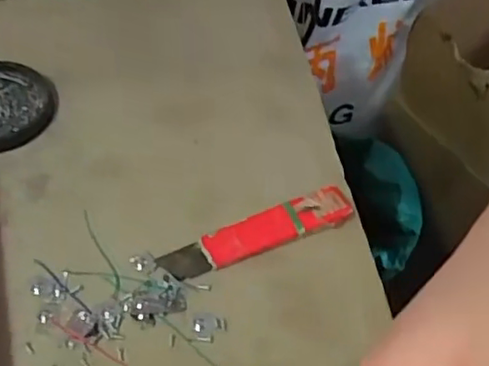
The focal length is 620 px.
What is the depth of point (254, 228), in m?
0.32
